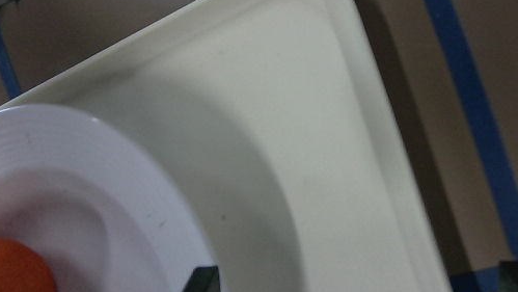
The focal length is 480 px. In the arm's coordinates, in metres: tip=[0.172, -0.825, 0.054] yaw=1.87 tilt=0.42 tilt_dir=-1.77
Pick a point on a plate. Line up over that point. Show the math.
Plate: pixel (75, 191)
Spot straight below the gripper: (388, 249)
Gap right in the picture ≈ -0.156 m
Gap up in the picture ≈ 0.024 m
Picture right, in the arm's axes = (cos(yaw), sin(yaw)) = (cos(1.87), sin(1.87)) = (-0.295, 0.956)
Picture up, in the arm's axes = (-sin(yaw), cos(yaw)) = (-0.956, -0.295)
Move = gap right * picture right + gap up * picture up = -0.156 * (-0.295, 0.956) + 0.024 * (-0.956, -0.295) = (0.023, -0.156) m
New position = tip + move = (0.172, -0.825) + (0.023, -0.156) = (0.195, -0.981) m
Length of the move = sqrt(0.023^2 + (-0.156)^2) = 0.158 m
Lined up before moving (within 0.02 m)? 0.158 >= 0.02, so no
